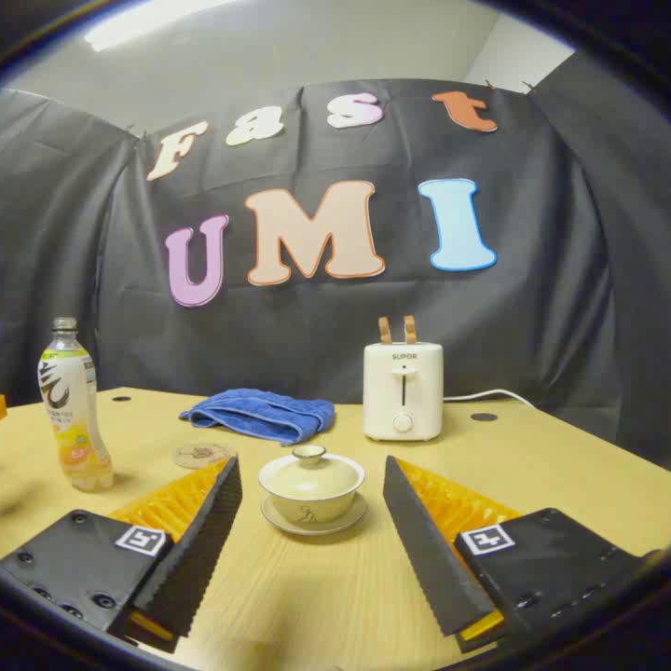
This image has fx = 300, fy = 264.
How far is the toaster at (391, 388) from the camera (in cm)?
50.0
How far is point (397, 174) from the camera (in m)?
0.764
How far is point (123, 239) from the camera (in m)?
0.987
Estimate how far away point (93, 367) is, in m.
0.262
